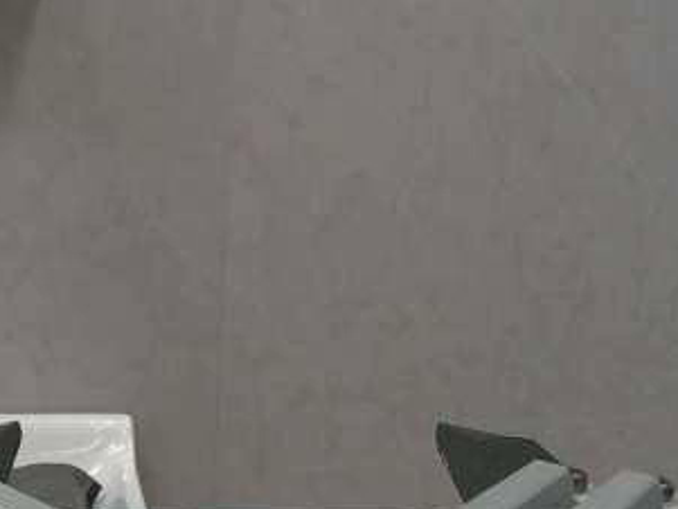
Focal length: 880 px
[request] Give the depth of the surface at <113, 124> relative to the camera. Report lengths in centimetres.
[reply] Approx. 71.7cm
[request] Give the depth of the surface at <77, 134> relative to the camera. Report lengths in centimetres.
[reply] Approx. 70.7cm
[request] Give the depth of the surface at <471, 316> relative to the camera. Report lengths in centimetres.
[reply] Approx. 84.5cm
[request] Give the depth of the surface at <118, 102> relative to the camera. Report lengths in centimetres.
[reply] Approx. 71.6cm
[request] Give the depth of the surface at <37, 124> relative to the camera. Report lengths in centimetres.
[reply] Approx. 69.5cm
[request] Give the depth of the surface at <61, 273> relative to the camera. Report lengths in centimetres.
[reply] Approx. 71.4cm
